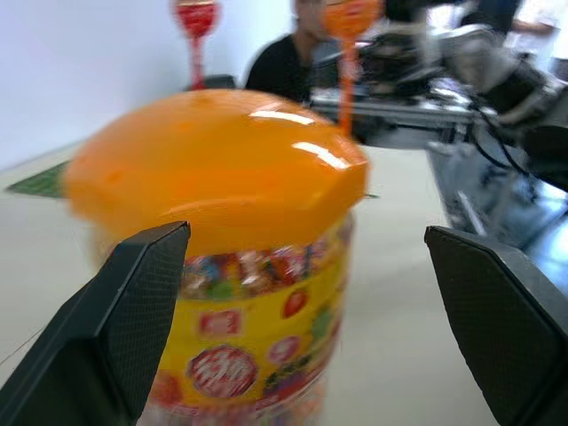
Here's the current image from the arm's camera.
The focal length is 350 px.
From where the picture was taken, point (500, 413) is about 6.8cm away.
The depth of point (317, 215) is 12.9cm.
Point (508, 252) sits 7.3cm from the camera.
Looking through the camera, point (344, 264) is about 16.6cm away.
